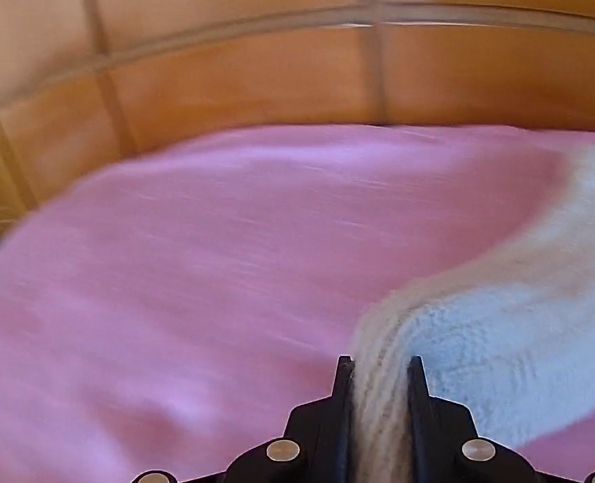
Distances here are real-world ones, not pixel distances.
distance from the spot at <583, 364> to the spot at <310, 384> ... 14 cm
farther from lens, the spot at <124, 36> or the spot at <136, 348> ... the spot at <124, 36>
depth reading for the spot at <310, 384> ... 22 cm
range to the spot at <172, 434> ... 21 cm
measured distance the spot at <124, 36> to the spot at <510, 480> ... 60 cm
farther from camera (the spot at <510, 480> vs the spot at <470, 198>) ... the spot at <470, 198>
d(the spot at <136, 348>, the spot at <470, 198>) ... 27 cm
